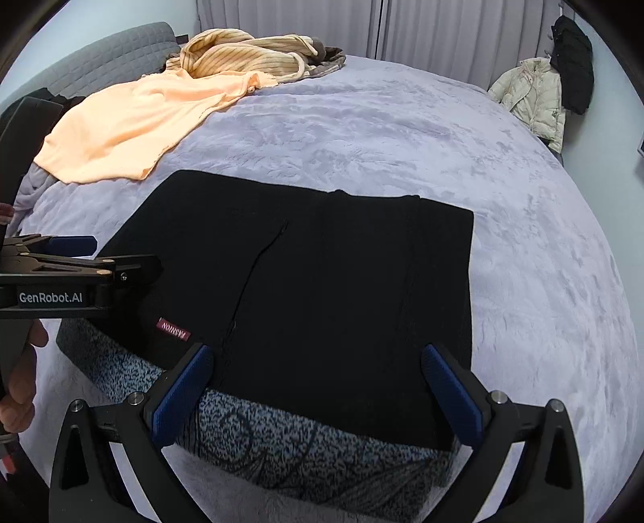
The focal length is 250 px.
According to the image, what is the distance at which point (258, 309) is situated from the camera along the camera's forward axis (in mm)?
120

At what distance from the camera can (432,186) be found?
25.2 cm

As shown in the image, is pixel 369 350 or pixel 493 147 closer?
pixel 369 350

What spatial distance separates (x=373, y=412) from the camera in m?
0.089

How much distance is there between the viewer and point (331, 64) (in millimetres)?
656

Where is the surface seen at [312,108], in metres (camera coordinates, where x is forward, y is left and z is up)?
(0.365, 0.006, 0.293)

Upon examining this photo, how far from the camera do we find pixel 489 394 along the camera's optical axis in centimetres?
6.2

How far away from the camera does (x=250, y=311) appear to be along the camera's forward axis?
0.119 m

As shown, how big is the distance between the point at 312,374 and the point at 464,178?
0.311 m

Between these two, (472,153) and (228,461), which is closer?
(228,461)

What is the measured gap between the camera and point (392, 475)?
2.85 inches

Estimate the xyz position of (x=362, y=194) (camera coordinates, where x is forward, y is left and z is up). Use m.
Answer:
(0.240, -0.047, 0.083)

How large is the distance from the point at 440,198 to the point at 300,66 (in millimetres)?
673

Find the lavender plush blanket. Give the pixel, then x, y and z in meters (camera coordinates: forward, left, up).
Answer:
(523, 241), at (0.209, -0.238, 0.040)

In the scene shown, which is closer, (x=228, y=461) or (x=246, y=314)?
(x=228, y=461)

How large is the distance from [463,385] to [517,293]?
171mm

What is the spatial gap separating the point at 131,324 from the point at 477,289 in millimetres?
252

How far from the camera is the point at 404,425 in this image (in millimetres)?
85
